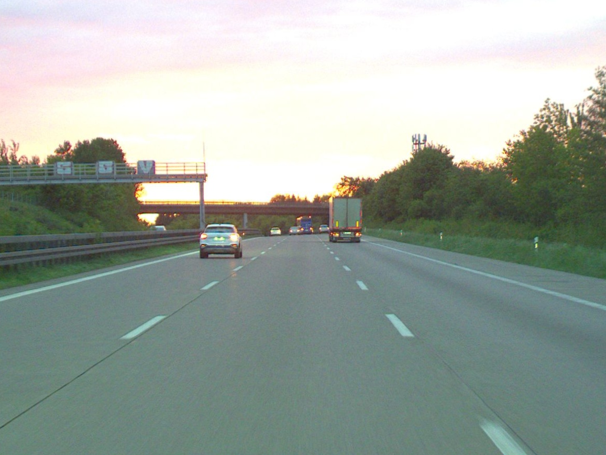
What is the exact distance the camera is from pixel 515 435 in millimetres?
12920

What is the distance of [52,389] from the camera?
16.4m

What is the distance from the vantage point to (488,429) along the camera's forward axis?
1336cm

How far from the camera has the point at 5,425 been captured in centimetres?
1358

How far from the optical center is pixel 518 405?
15.1 meters

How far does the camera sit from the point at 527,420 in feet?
45.9

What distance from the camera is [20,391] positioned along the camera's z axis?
53.1 ft
